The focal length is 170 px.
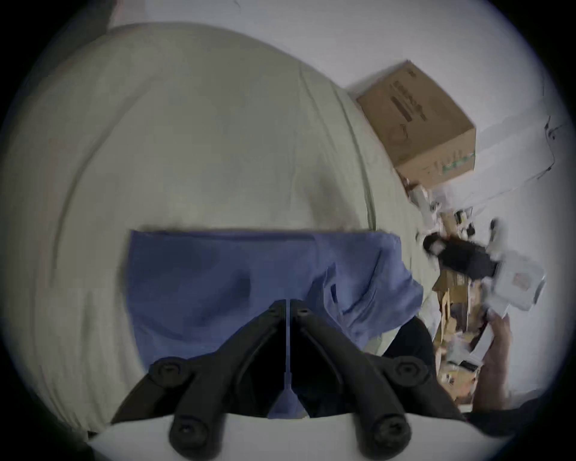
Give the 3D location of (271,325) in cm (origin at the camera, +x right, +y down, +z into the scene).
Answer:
(-0.9, 4.7, 7.7)

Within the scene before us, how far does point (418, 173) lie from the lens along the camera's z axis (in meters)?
0.71

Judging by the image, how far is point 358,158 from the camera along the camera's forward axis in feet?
1.34

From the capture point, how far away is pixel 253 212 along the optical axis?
0.18 metres

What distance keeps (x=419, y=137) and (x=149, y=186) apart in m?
0.95

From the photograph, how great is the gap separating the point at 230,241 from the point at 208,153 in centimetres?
10.8

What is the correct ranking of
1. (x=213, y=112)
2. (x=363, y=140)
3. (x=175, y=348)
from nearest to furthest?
(x=175, y=348) < (x=213, y=112) < (x=363, y=140)

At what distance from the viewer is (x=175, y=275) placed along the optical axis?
115mm

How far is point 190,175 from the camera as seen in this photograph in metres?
0.15

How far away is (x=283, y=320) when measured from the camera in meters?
0.08

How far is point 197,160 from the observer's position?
0.16m

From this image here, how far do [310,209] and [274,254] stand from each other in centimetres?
9.5

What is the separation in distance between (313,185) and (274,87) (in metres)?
0.28

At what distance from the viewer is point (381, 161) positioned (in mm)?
555

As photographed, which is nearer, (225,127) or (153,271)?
(153,271)

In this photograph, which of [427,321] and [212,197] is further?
[427,321]

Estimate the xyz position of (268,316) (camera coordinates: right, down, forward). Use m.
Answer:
(-0.011, 0.047, 0.086)

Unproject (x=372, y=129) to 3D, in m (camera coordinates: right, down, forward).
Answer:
(0.426, -0.515, 0.700)

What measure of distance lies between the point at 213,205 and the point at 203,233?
3.1 centimetres

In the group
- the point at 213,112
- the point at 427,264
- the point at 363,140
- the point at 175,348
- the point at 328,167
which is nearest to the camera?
the point at 175,348

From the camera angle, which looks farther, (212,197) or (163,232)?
(212,197)

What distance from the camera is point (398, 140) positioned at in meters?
0.66

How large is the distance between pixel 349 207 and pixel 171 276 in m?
0.29
